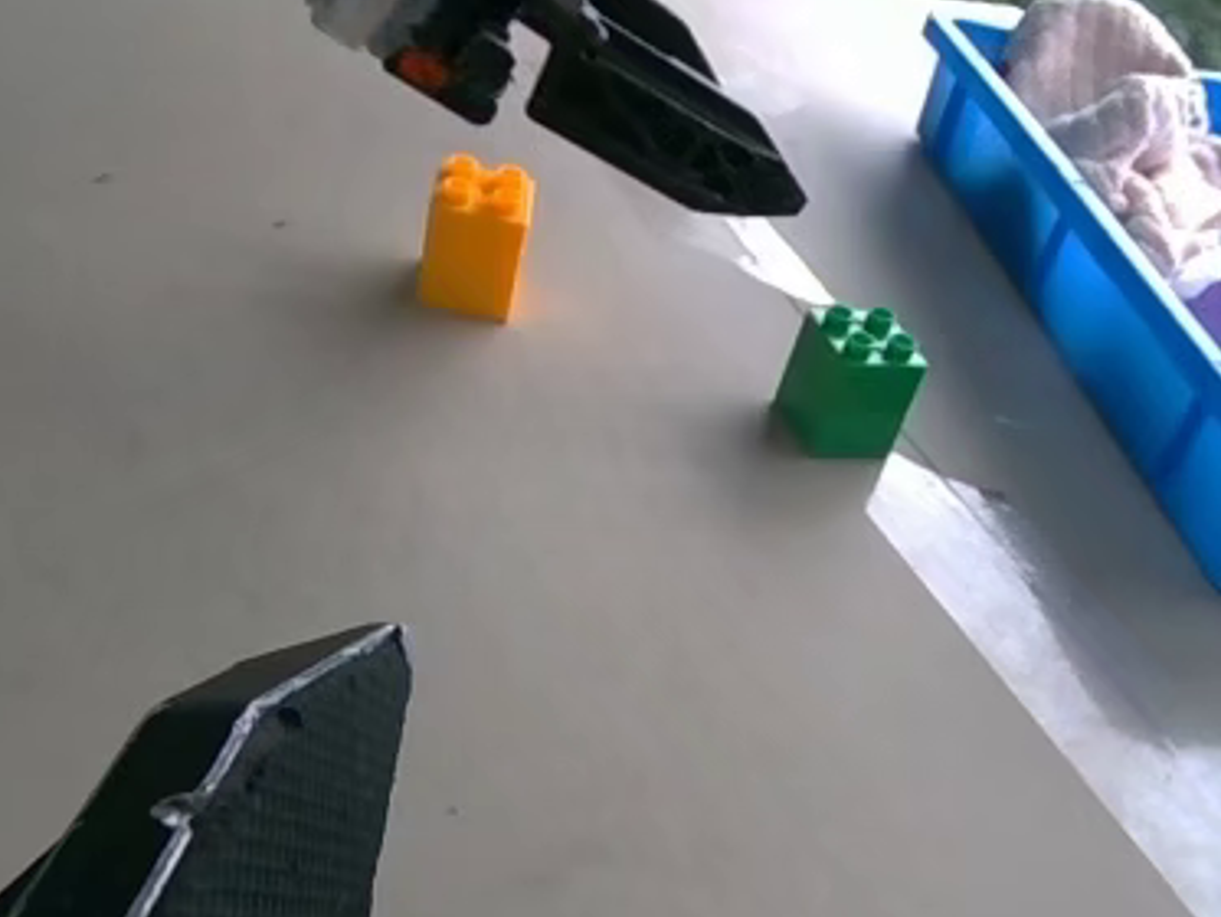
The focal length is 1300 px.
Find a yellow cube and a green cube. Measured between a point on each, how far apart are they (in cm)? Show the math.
Yellow cube: pixel (476, 237), depth: about 40.3 cm
Green cube: pixel (856, 371), depth: about 40.5 cm
Offset in the image plane: about 12.6 cm
Depth offset = 40.5 - 40.3 = 0.2 cm
Distance = sqrt(offset in the image plane^2 + depth offset^2) = sqrt(12.6^2 + 0.2^2) = 12.6 cm
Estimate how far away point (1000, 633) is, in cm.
37.8
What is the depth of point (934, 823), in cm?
31.3
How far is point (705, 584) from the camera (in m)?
0.355
